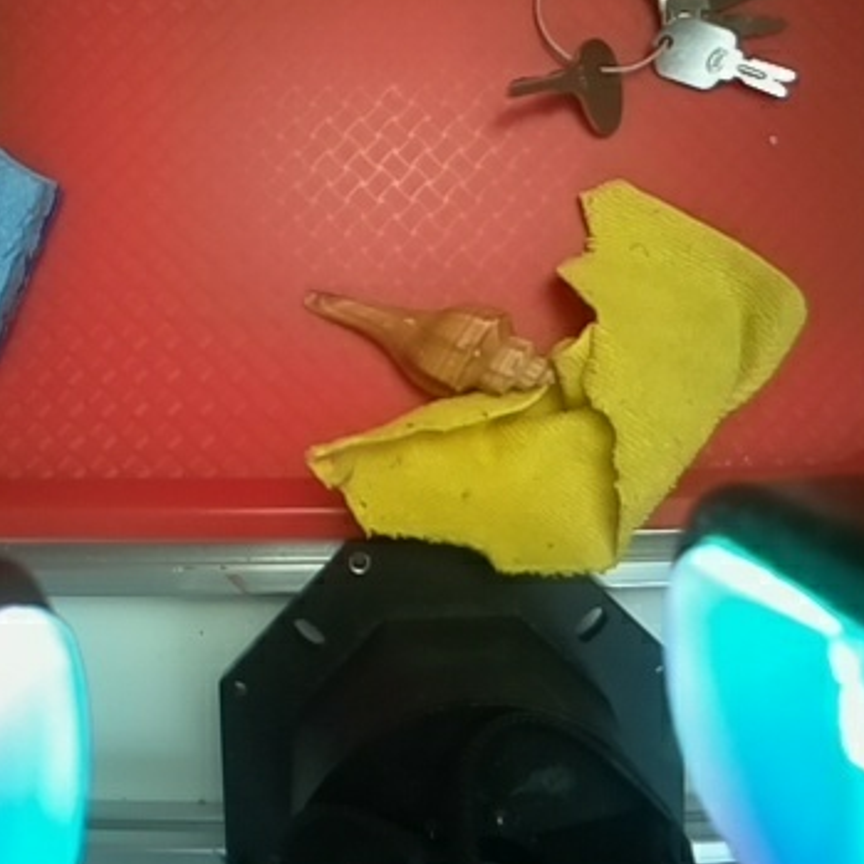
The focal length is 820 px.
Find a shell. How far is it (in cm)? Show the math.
Pixel: (449, 347)
Endpoints: (422, 388), (431, 310)
Apparent size = sqrt((431 - 422)**2 + (388 - 310)**2) = 79 px
Actual size ~ 2.8 cm
Depth = focal length * actual size / apparent size = 820 * 2.8 / 79 = 29.1 cm
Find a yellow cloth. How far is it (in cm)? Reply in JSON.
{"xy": [625, 404], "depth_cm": 26.0}
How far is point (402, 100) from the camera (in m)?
0.294
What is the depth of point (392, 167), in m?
0.292
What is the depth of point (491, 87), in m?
0.295
